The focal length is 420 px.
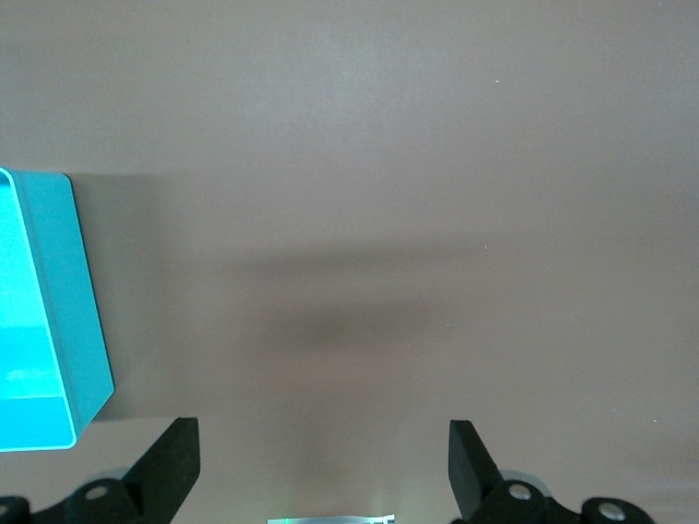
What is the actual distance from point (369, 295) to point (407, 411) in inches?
7.22

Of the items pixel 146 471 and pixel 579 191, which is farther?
pixel 579 191

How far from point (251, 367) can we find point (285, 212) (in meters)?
0.22

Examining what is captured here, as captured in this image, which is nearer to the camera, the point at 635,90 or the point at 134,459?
the point at 635,90

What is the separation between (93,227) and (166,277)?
0.353 ft

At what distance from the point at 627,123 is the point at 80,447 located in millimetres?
853

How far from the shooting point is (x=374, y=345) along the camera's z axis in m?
0.57

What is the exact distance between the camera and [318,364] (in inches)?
22.85

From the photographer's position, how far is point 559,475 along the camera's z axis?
0.63 m

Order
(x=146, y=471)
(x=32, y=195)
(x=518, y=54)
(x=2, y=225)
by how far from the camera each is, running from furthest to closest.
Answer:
(x=2, y=225) > (x=518, y=54) > (x=32, y=195) > (x=146, y=471)

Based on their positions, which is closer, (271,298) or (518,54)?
(518,54)

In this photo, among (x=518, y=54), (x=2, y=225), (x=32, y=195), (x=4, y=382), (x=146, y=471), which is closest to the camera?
(x=146, y=471)

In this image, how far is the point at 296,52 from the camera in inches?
18.71

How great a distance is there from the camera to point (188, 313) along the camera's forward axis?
560 mm

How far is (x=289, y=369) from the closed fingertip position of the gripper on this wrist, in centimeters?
43.3

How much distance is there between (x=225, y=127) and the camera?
1.629 ft

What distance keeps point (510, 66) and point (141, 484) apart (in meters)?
0.52

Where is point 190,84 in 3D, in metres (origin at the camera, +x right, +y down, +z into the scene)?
(-0.187, -0.210, 0.484)

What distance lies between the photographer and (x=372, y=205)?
1.715 ft

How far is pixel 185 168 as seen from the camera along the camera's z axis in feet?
1.67

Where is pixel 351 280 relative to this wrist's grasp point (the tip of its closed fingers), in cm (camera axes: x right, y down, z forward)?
(0.8, -4.5, 38.4)

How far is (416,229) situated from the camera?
20.89 inches

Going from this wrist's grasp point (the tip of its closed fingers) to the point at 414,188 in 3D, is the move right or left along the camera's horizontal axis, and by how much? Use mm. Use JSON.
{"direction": "right", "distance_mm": 85}

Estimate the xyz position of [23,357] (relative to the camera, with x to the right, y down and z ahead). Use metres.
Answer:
(-0.441, 0.122, 0.561)

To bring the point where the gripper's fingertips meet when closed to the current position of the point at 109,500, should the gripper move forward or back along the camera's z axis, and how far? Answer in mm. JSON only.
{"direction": "back", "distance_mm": 65}

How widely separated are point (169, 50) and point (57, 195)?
21.0 centimetres

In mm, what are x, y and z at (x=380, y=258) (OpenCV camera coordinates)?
(35, -11, 541)
